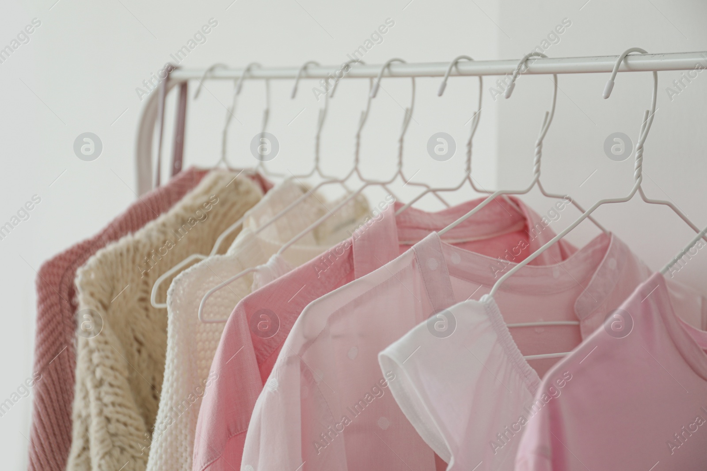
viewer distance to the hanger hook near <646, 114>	566 millimeters
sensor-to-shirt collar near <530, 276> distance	634 millimeters
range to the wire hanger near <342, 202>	686 millimeters
